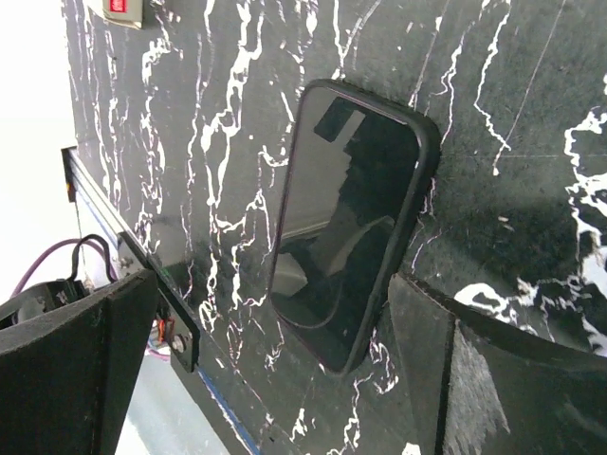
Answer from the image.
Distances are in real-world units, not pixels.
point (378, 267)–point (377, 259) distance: 0.4cm
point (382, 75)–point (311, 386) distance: 20.0cm
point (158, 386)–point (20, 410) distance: 55.7cm
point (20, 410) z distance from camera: 7.2cm
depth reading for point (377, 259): 19.4cm
